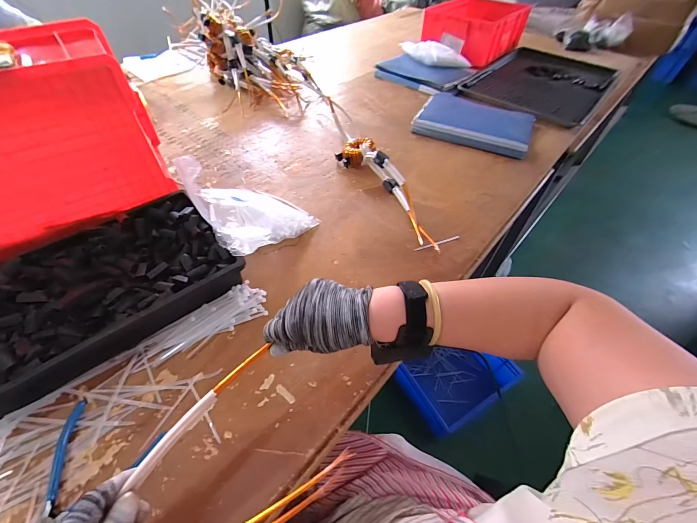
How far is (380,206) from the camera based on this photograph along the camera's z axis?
26.93 inches

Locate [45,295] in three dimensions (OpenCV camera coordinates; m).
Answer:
(-0.450, 0.051, 0.464)

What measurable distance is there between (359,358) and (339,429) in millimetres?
97

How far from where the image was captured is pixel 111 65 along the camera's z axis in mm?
446

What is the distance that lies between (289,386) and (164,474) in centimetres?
16.8

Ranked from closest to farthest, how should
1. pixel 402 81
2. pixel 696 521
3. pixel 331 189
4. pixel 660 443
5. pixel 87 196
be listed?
1. pixel 696 521
2. pixel 660 443
3. pixel 87 196
4. pixel 331 189
5. pixel 402 81

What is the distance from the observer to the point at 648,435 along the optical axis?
7.25 inches

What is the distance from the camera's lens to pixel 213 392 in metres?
0.322

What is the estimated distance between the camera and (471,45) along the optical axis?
3.851 ft

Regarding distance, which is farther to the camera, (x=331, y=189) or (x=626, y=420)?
(x=331, y=189)

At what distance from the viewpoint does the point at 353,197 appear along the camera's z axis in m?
0.701

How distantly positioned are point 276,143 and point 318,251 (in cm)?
40.9

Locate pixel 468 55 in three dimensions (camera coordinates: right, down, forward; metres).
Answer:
(0.461, -0.790, 1.195)

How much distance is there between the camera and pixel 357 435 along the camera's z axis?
51.5 centimetres

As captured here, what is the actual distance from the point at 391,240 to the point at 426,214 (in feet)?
0.373

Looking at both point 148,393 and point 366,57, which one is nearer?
point 148,393

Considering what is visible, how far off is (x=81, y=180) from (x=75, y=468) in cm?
43.0

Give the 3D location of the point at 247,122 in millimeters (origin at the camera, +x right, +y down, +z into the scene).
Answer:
(-292, -403, 901)

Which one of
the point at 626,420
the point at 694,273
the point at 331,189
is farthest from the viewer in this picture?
the point at 694,273

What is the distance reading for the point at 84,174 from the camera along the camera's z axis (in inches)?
20.49

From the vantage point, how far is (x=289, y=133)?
0.873m

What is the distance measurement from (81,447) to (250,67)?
40.36 inches

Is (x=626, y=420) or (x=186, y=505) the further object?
(x=186, y=505)
